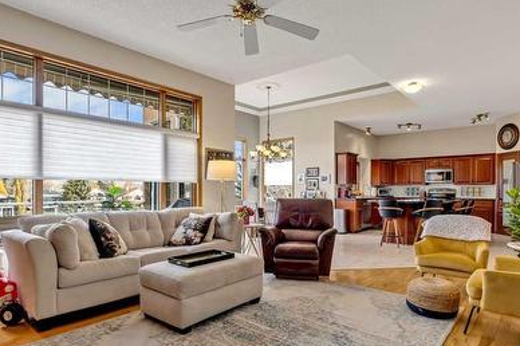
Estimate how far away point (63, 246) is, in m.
2.721
